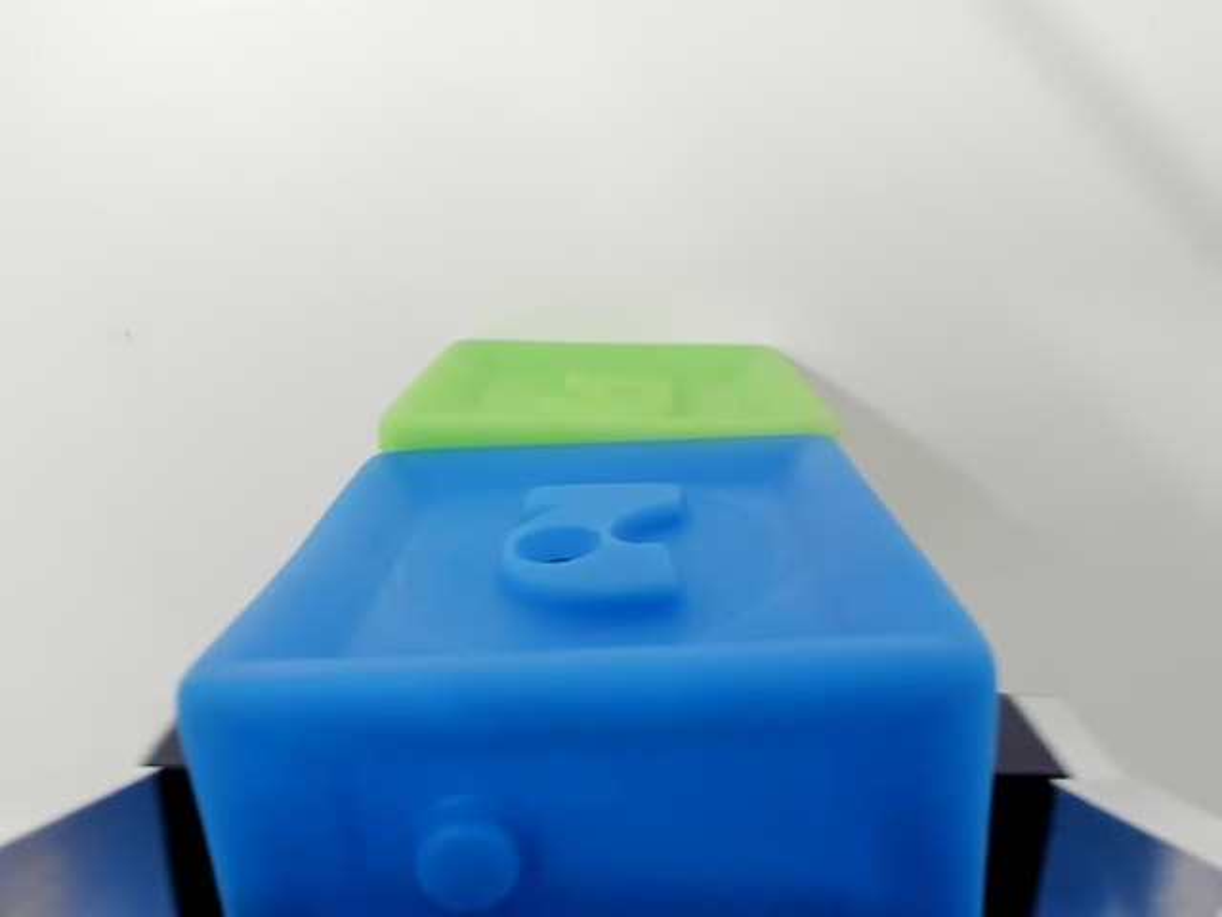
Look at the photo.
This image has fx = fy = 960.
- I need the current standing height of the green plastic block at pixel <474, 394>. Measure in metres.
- 0.050 m.
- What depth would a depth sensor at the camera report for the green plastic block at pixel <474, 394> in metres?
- 0.125 m.
